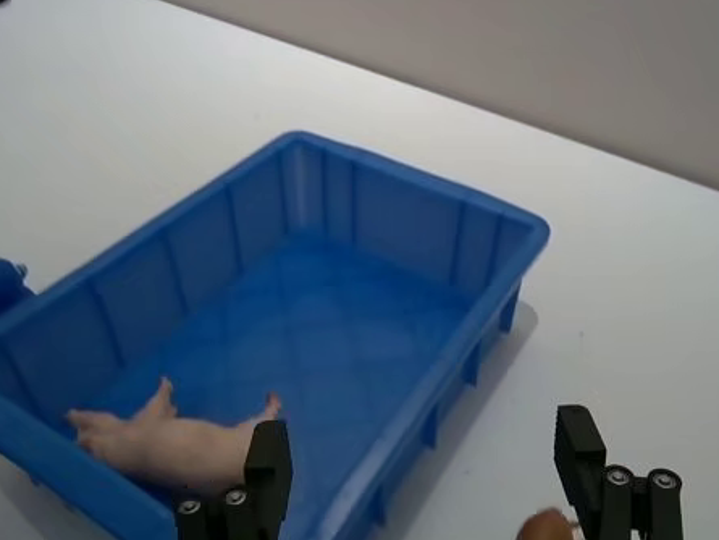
**depth check: the spot at pixel [73, 534] vs the spot at pixel [386, 458], which is farther
A) the spot at pixel [73, 534] B) the spot at pixel [386, 458]**
A

**depth check: the spot at pixel [443, 20] vs the spot at pixel [359, 167], which is farther
A) the spot at pixel [443, 20] B) the spot at pixel [359, 167]**
A

**depth check: the spot at pixel [0, 44] vs the spot at pixel [18, 246], which is farther
A) the spot at pixel [0, 44] B) the spot at pixel [18, 246]**
A

**Find the distance between the spot at pixel [142, 316] and the camera.
A) 13.6 inches B) 7.4 inches**
A

**Judging from the image, how far is the spot at pixel [73, 534] from the spot at pixel [0, 44]?
A) 22.2 inches B) 15.3 inches**
A

